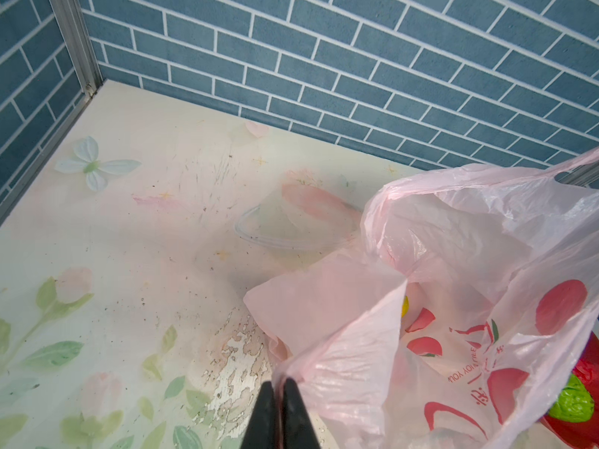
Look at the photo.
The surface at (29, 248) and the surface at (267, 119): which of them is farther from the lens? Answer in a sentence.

The surface at (267, 119) is more distant.

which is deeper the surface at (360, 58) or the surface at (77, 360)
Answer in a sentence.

The surface at (360, 58) is the farther one.

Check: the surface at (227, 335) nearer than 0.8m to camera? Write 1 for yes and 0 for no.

1

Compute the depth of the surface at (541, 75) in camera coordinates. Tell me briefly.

Approximately 0.571m.

